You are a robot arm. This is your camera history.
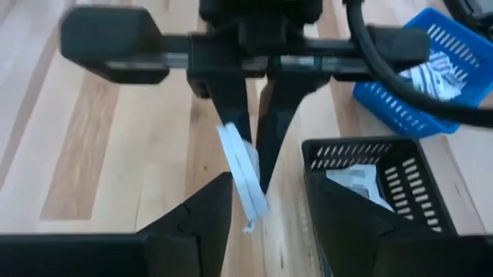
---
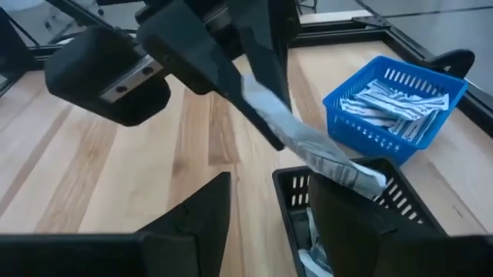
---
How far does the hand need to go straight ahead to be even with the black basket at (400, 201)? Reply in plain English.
0.085 m forward.

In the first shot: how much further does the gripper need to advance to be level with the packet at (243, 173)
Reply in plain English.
0.019 m.

